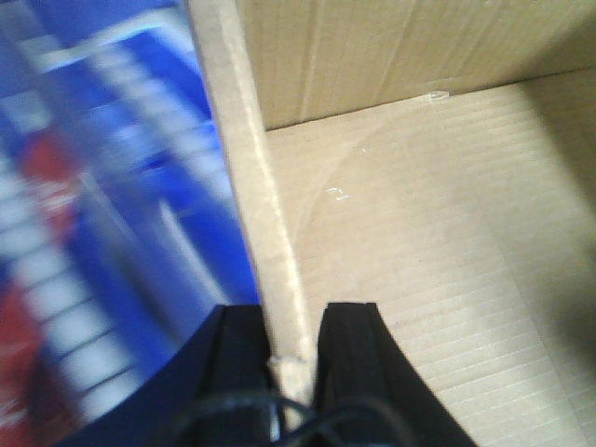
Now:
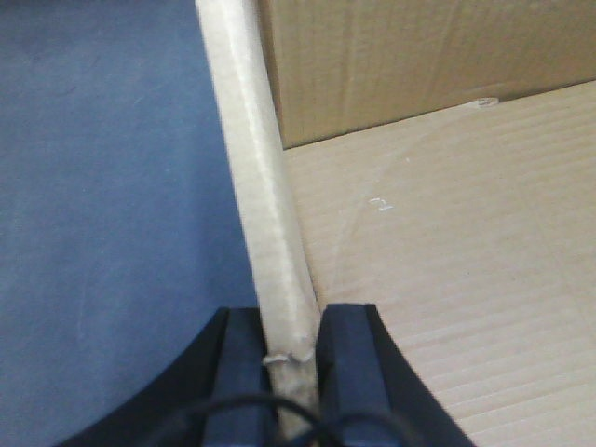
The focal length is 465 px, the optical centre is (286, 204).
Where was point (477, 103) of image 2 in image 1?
[429, 97]
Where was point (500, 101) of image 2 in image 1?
[451, 95]
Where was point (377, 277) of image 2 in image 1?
[334, 268]
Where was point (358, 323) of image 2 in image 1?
on the gripper
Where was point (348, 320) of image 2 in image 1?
on the gripper
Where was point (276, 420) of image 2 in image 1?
on the gripper
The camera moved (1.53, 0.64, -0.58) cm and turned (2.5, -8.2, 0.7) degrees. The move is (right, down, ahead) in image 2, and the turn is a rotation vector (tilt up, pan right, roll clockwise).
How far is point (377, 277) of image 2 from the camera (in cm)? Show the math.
In image 1: (334, 268)
Lens distortion: small
Without the rotation = (334, 268) rotated by (-2.5, 8.2, -0.7) degrees = (404, 290)
Parallax in x = 404 − 377 = 27 px
Pixels from centre = 404 − 286 = 118 px
Depth = (focal length × move right − pixels from centre × move ahead) / parallax = (465 × 1.53 − 118 × (-0.58)) / 27 = (711.45 − (-68.44)) / 27 = 779.89 / 27 = 28.9 cm
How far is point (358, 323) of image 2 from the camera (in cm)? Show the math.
In image 1: it moves with the camera, so can't triangulate
Estimated depth ≈ 9.6 cm
